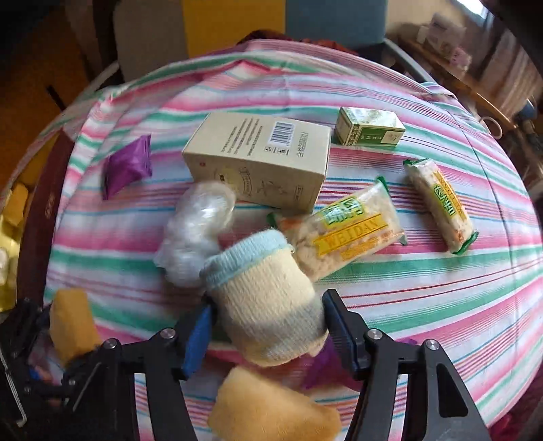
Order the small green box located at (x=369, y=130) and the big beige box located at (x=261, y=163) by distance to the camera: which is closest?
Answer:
the big beige box
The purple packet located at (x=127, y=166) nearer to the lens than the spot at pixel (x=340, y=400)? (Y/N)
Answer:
N
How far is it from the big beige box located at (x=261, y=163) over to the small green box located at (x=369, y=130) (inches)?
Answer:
approx. 5 inches
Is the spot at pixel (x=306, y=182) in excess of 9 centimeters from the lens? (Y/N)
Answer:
Y
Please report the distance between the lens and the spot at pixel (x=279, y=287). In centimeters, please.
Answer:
approx. 10 centimeters
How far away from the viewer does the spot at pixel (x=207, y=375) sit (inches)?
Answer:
approx. 5 inches
